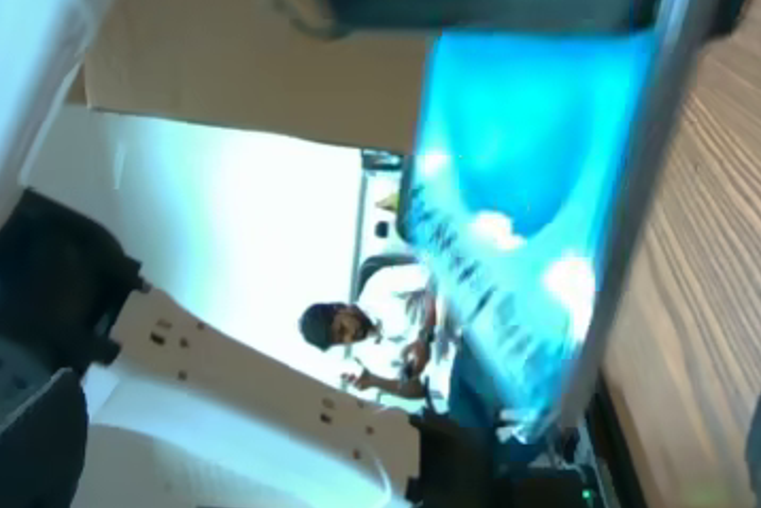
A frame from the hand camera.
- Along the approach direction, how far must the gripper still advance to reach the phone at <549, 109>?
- About 3.7 cm
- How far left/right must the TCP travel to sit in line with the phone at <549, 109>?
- Right 2.2 cm
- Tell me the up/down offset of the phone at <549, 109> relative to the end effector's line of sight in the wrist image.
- Up 3.1 cm
